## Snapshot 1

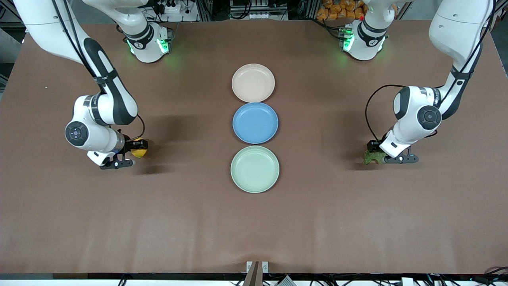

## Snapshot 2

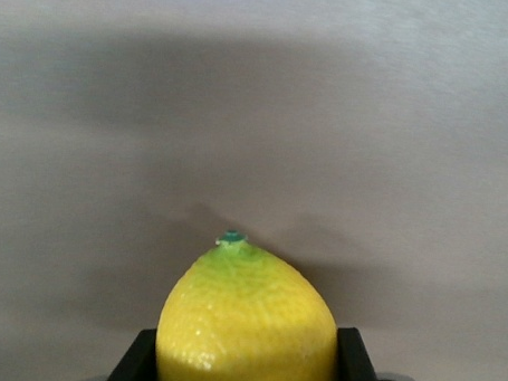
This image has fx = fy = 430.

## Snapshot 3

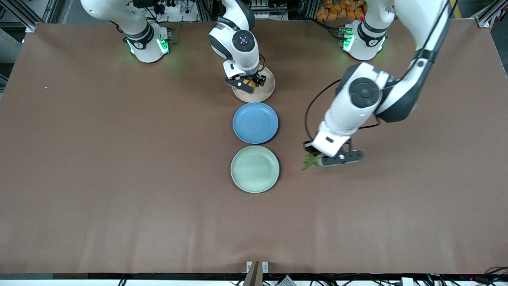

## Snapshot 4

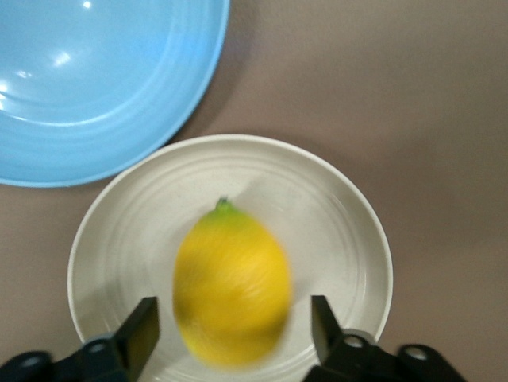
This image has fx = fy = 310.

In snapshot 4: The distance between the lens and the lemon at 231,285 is 160 mm.
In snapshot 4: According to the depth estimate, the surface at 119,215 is 190 mm from the camera.
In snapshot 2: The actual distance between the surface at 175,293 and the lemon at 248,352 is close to 34 mm.
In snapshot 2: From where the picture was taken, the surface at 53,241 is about 178 mm away.
